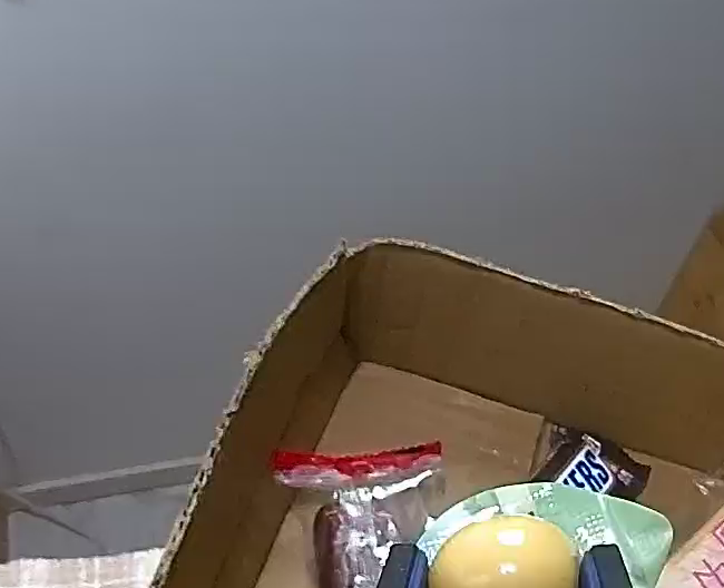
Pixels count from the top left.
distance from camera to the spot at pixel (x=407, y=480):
204 millimeters.
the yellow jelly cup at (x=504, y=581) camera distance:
102 millimeters.
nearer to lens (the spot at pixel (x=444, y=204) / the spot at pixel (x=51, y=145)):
The spot at pixel (x=51, y=145).
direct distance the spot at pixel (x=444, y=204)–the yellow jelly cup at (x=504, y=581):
605 millimeters.
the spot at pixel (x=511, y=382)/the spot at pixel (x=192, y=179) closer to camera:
The spot at pixel (x=511, y=382).
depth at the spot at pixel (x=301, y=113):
573 millimeters.
